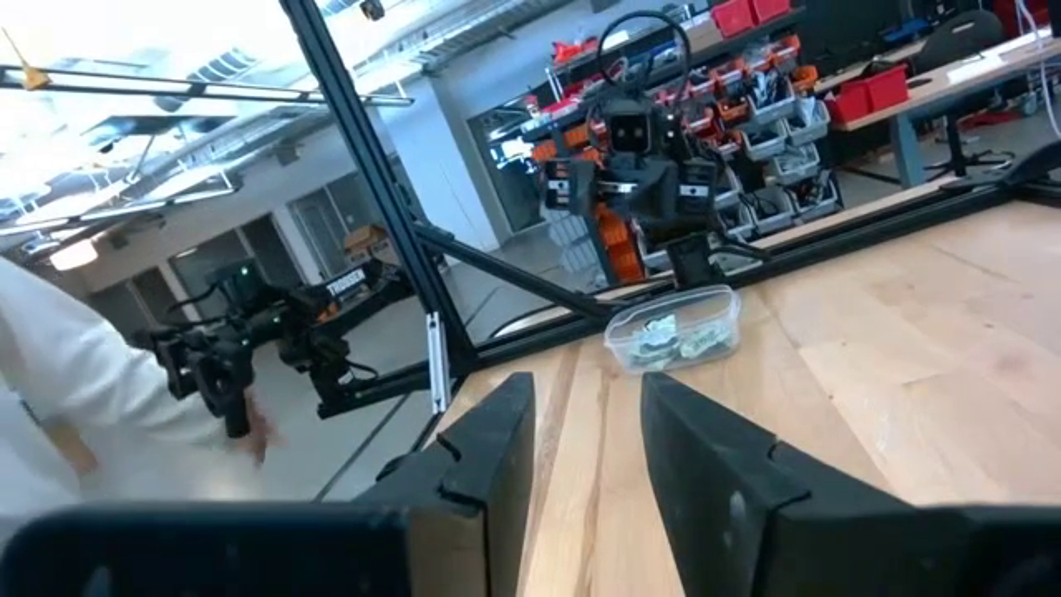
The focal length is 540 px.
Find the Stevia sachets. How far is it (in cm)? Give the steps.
Location: (667, 339)
Edge pixels: (634, 350), (726, 328)
Size in the image = √((726 - 634)² + (350 - 328)²) = 95 px
Actual size ≈ 9.7 cm
Distance = focal length · actual size / size in the image = 540 · 9.7 / 95 = 55.1 cm
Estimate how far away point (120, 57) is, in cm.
362.4
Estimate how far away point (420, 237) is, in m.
0.761
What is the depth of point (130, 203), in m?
4.856
